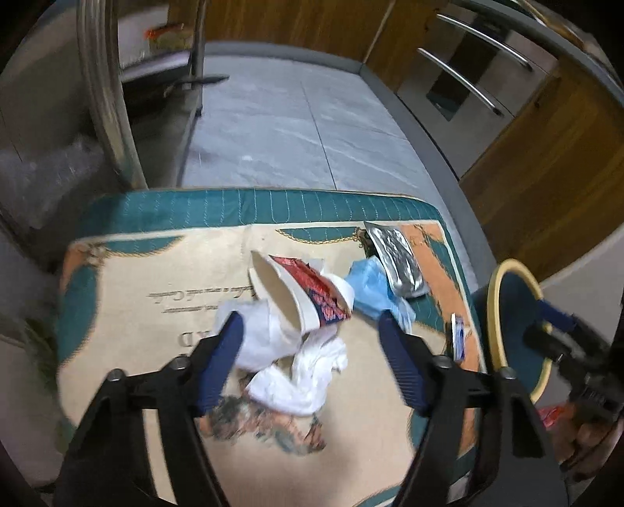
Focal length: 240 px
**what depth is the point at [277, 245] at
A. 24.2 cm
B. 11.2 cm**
A.

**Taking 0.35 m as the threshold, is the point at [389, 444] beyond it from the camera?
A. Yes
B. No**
B.

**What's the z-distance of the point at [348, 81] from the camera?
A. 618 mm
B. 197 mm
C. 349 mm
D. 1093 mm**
D.

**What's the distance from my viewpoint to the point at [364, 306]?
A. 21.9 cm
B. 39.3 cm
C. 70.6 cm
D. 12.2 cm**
A.

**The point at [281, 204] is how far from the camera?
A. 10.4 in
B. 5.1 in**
A.

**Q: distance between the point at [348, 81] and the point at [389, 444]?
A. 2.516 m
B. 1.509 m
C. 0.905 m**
B.

